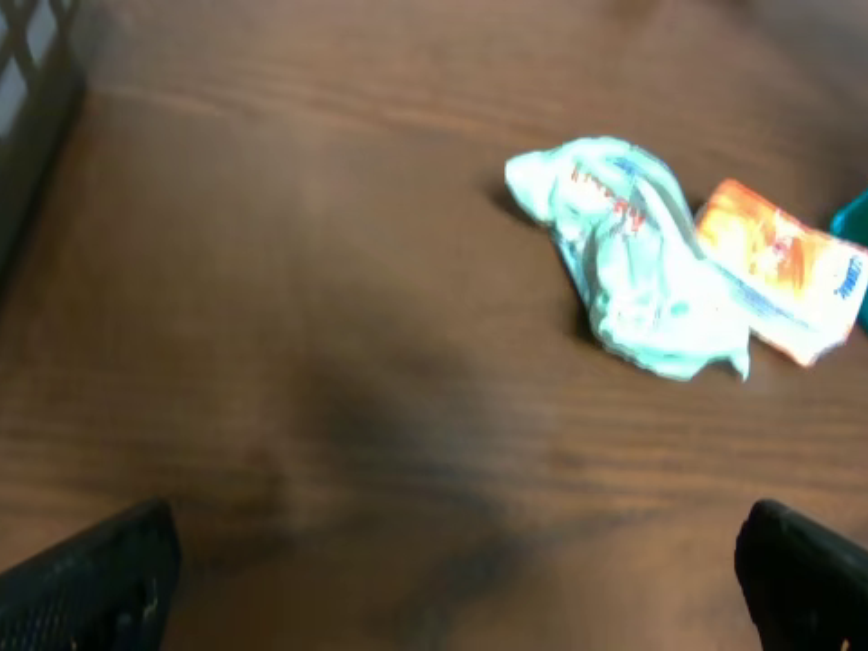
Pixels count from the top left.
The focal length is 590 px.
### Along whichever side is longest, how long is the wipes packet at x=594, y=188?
Around 10.6 centimeters, longest side.

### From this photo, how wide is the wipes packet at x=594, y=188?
Close to 4.9 centimeters.

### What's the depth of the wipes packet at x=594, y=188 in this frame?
Close to 23.4 centimeters.

